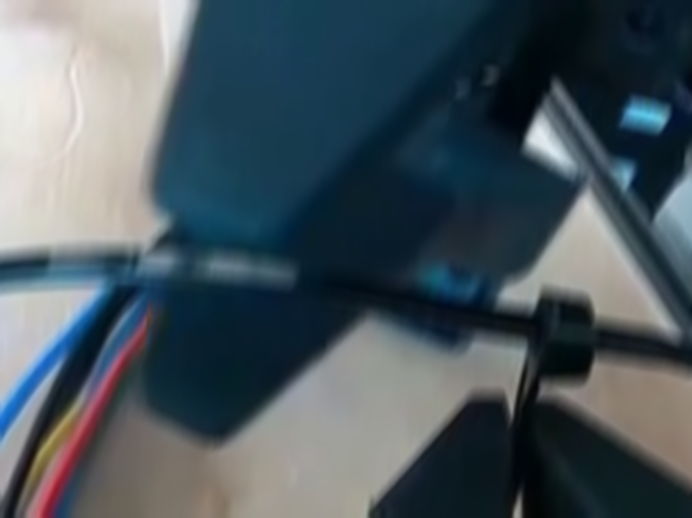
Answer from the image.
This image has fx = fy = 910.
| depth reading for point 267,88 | 76 mm |
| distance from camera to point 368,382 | 196 mm |
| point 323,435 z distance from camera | 180 mm |
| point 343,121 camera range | 77 mm |
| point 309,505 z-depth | 166 mm |
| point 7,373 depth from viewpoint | 167 mm |
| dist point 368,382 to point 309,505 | 37 mm |
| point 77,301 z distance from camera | 186 mm |
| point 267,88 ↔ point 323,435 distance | 115 mm |
